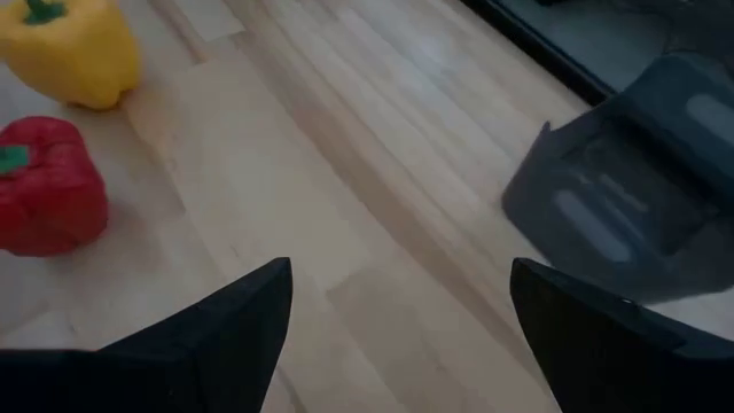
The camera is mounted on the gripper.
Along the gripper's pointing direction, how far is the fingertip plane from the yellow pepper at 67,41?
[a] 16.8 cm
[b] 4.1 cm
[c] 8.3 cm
a

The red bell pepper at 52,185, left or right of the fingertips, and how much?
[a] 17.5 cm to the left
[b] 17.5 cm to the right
a

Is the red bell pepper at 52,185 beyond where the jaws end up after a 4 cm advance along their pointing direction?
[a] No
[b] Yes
b

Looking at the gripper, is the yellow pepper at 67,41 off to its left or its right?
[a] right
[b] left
b

